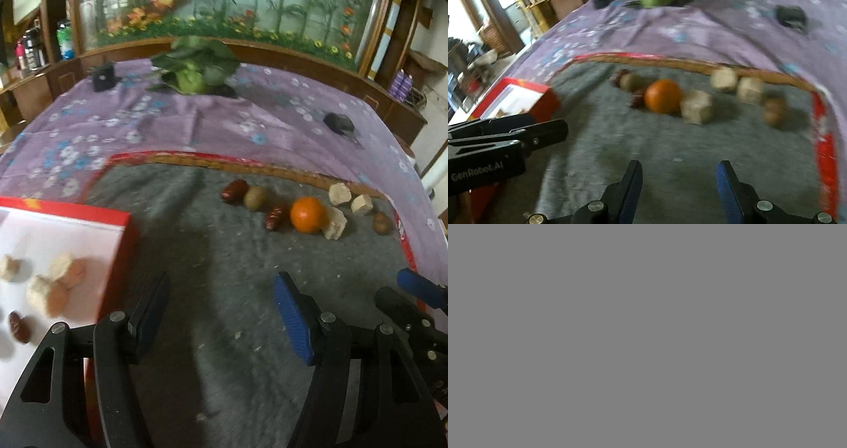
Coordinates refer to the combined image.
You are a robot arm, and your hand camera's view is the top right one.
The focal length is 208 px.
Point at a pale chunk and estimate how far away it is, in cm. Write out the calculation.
Position in the image: (697, 107)
Edge pixels: (693, 124), (699, 90)
Apparent size = √((699 - 693)² + (124 - 90)²) = 35 px
Actual size ≈ 3.2 cm
Depth = focal length × actual size / apparent size = 208 × 3.2 / 35 = 19.0 cm
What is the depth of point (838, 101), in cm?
17.3
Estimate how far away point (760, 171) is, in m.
0.15
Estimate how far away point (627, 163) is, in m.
0.18
